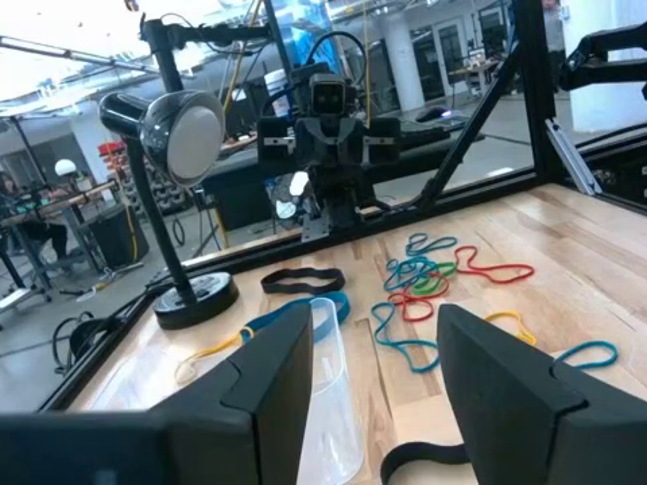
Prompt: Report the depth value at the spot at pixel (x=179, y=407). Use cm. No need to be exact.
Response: It's 6 centimetres away.

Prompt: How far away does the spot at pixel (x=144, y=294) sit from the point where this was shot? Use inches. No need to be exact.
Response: 29 inches.

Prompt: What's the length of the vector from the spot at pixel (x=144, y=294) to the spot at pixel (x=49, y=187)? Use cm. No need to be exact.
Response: Around 380 centimetres, point to point.

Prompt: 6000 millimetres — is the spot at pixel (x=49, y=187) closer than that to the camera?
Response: yes

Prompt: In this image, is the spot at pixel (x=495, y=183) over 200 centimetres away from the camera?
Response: no

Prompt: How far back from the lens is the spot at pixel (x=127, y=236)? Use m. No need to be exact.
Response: It's about 3.74 metres away.

